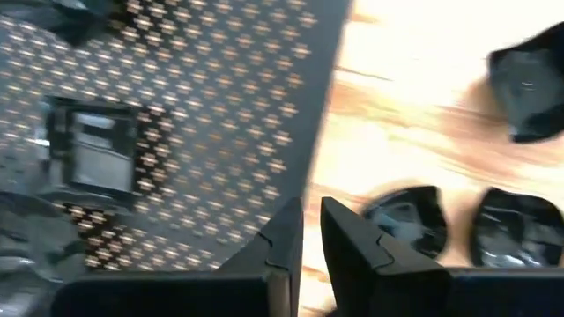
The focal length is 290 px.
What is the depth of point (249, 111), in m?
0.163
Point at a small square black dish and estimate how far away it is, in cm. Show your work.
Location: (86, 133)
Opposite edges: (82, 204), (89, 102)
Apparent size = √((89 - 82)² + (204 - 102)²) = 102 px
Real size ≈ 6.7 cm
Distance from the camera = focal length · real size / apparent size = 290 · 6.7 / 102 = 19.0 cm
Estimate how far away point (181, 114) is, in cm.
17.1
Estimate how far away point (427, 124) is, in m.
0.290
